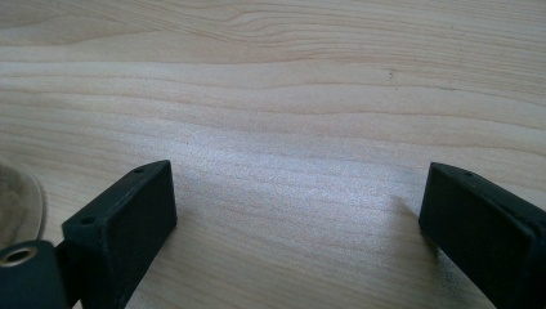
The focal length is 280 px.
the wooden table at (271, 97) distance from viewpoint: 12.5 centimeters
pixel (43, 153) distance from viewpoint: 11.1 centimeters
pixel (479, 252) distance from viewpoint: 6.5 centimeters
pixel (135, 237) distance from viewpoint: 6.5 centimeters
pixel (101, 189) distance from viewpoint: 10.3 centimeters
